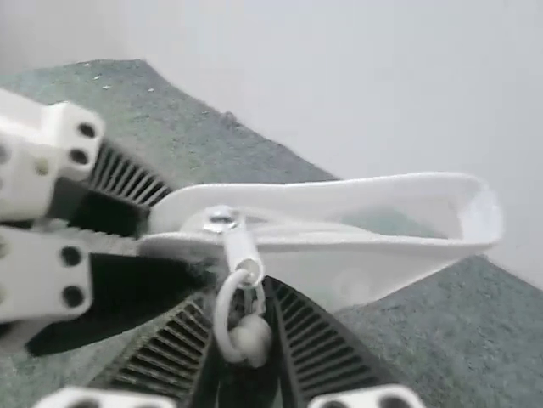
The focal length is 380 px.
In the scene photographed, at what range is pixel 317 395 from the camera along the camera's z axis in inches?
3.20

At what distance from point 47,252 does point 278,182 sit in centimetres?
38.7

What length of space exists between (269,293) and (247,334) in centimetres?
1.5

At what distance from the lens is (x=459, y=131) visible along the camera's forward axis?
0.42 metres

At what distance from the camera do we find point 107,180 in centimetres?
13.5

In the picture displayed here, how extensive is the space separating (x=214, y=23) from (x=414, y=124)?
31.6 centimetres

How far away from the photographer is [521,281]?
42.4 cm

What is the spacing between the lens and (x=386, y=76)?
1.449ft

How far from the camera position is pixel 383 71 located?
0.44 meters

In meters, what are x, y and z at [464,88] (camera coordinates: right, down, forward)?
(0.191, -0.119, 0.397)

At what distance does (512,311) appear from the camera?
1.269 ft

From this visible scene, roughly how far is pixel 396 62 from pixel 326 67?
90 millimetres

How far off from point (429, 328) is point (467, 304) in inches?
2.34

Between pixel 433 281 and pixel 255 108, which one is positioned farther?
pixel 255 108

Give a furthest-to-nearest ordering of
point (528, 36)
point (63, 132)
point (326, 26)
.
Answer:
point (326, 26) > point (528, 36) > point (63, 132)

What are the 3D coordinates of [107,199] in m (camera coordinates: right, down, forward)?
(-0.060, -0.002, 0.135)

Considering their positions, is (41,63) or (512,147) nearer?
(512,147)

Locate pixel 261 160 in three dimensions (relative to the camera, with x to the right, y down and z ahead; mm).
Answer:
(-24, -59, 510)

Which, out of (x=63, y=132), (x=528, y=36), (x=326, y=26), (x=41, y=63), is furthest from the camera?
(x=41, y=63)

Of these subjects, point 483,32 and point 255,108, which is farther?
point 255,108

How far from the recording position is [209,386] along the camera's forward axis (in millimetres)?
95

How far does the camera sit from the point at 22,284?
3.60 inches

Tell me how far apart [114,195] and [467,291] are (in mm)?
379
